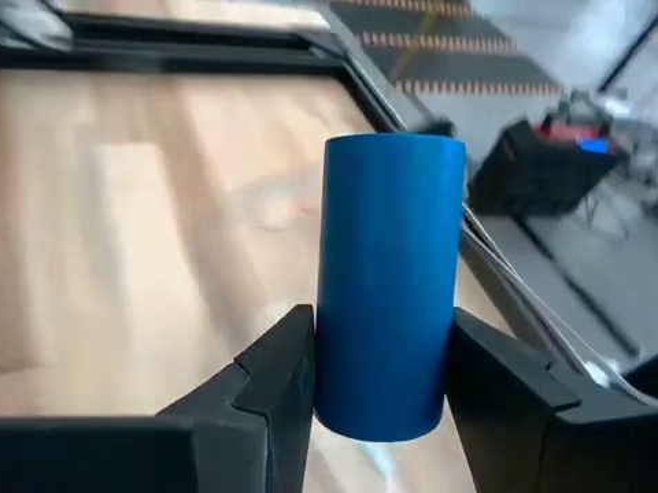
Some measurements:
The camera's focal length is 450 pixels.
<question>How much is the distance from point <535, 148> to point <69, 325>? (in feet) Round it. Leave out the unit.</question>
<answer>6</answer>
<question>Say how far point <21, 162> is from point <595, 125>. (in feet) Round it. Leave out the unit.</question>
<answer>7</answer>
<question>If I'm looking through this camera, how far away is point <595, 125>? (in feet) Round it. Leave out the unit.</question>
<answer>7</answer>
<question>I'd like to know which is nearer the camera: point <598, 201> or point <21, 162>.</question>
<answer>point <21, 162></answer>
